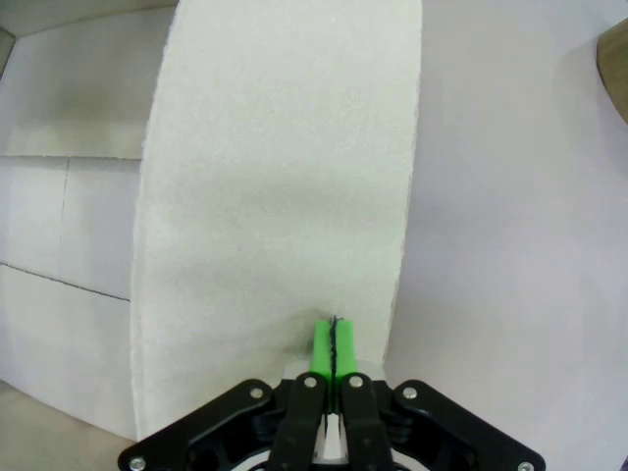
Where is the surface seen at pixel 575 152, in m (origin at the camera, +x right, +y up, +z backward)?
(0.202, 0.070, -0.211)

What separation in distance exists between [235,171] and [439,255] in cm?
14.7

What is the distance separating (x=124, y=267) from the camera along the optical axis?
0.723ft

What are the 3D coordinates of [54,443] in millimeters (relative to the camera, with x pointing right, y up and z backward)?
(-254, -195, -233)

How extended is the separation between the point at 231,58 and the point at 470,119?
0.165 metres

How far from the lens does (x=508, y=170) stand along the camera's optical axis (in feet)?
0.700

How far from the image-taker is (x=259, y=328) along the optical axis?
13.5 cm

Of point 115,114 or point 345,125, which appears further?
point 115,114

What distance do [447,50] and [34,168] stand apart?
1.083 feet

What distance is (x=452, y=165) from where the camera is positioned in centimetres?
21.4

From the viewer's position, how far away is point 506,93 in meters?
0.209

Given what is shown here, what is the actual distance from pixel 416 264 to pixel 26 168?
315mm

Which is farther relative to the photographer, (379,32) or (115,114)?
(115,114)

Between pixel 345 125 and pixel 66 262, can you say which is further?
pixel 66 262

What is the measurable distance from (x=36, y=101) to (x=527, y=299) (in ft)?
1.382

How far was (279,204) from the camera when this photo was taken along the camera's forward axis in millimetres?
131

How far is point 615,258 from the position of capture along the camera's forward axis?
215mm

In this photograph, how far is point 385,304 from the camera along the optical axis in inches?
5.51

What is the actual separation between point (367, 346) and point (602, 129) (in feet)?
0.876

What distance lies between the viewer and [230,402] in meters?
0.095

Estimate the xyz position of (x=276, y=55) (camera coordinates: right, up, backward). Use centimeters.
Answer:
(-1.5, 7.4, -12.4)
